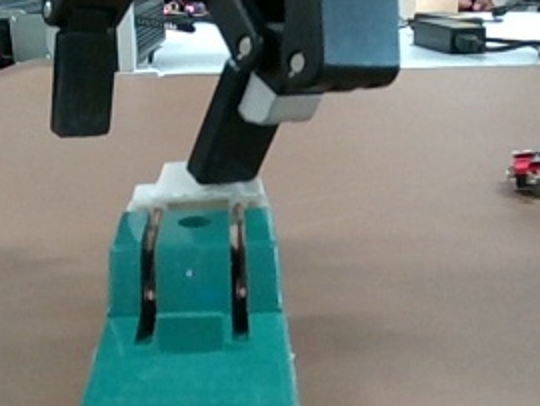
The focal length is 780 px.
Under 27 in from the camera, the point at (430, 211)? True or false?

True

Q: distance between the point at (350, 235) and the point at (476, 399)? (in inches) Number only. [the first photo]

5.1

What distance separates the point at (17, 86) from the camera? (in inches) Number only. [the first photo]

26.4

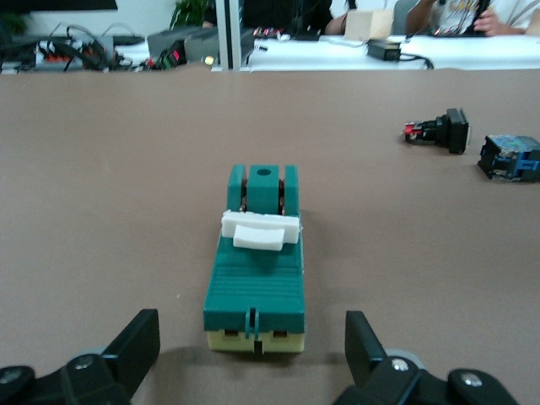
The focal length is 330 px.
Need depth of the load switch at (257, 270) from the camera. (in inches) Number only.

6.1

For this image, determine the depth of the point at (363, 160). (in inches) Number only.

12.8

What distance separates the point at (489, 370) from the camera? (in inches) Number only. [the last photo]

5.8

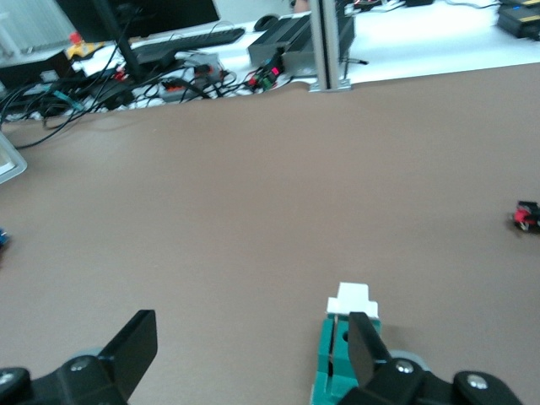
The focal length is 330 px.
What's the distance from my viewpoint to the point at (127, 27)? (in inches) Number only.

37.1

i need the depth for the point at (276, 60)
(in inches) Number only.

29.6

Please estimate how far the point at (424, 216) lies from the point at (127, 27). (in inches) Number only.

38.6

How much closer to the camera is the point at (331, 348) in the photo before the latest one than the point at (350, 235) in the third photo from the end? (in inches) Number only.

6.9

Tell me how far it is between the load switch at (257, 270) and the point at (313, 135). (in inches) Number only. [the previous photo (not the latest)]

10.2

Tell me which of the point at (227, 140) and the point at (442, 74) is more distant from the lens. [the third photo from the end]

point at (442, 74)

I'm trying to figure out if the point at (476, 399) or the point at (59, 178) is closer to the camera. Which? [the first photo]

point at (476, 399)

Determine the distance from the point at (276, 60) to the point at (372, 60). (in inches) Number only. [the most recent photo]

8.8

